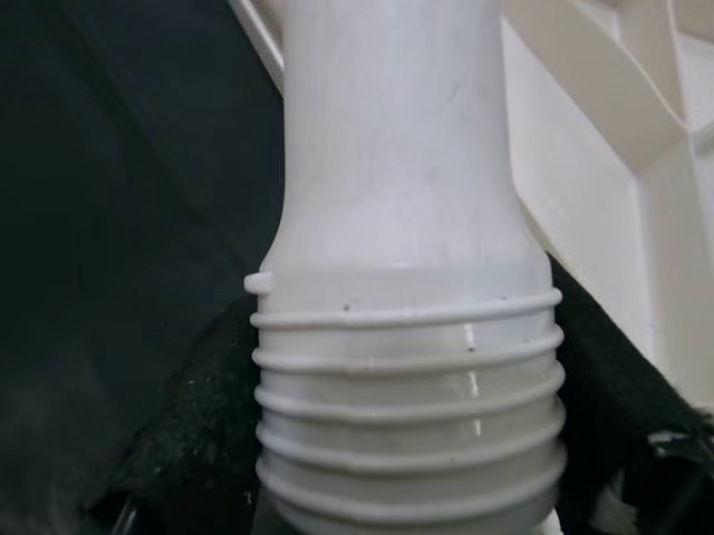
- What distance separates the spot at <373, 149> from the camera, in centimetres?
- approx. 6.5 centimetres
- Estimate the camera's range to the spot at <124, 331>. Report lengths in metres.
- approx. 0.184 metres
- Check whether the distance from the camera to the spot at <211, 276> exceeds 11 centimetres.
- yes
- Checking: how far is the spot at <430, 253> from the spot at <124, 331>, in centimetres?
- approx. 16.4 centimetres
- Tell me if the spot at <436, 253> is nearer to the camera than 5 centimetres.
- no
